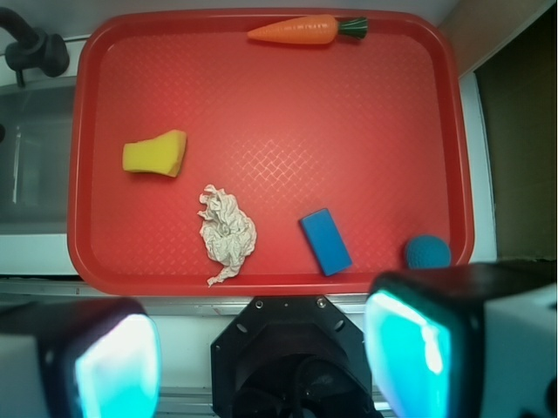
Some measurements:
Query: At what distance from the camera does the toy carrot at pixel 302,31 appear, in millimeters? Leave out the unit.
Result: 284
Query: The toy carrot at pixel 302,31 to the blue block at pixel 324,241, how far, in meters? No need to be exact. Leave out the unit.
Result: 0.21
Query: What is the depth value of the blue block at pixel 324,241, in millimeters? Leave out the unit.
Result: 276
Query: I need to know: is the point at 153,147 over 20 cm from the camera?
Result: Yep
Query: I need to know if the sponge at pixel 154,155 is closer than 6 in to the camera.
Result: Nope
